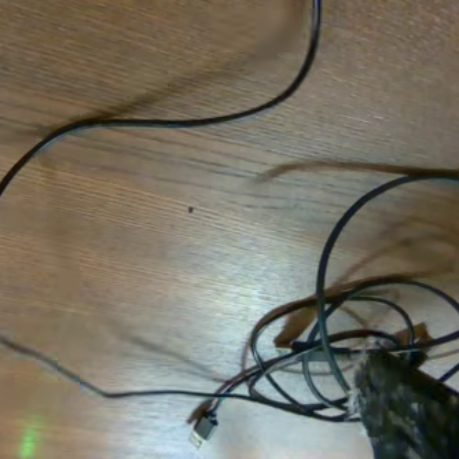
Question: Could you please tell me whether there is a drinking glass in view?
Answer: No, there isn't.

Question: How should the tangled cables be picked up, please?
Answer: Lift them gently and avoid pulling hard, so the loops don't tighten or snag.

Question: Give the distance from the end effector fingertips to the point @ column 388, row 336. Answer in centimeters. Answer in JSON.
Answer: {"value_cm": 27.8}

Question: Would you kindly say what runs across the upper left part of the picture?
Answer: It is a thin black cable.

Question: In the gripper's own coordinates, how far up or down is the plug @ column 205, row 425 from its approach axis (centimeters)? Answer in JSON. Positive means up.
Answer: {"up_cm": -22.6}

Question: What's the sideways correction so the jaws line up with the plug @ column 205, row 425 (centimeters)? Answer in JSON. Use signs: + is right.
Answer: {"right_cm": 2.9}

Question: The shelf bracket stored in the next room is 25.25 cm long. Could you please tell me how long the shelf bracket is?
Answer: 25.25 cm

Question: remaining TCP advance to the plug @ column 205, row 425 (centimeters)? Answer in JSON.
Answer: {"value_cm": 16.5}

